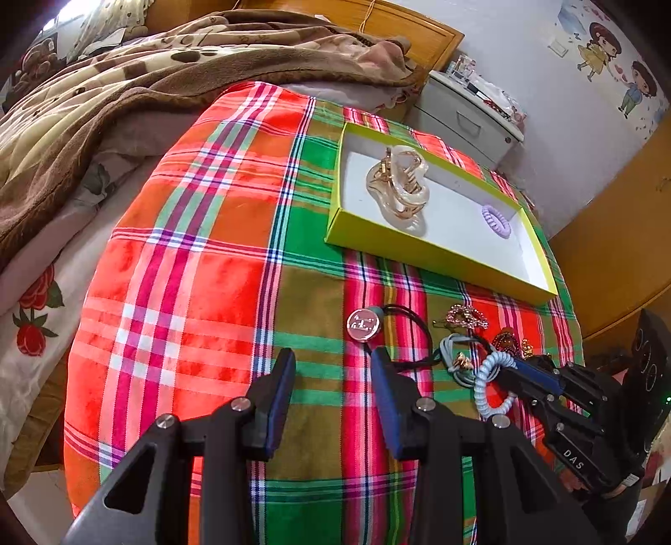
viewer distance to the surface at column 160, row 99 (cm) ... 22.2
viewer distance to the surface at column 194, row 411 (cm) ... 10.7
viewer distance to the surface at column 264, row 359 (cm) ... 13.4
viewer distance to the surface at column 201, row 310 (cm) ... 13.2
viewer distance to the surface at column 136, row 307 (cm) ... 11.9
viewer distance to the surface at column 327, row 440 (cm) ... 12.3
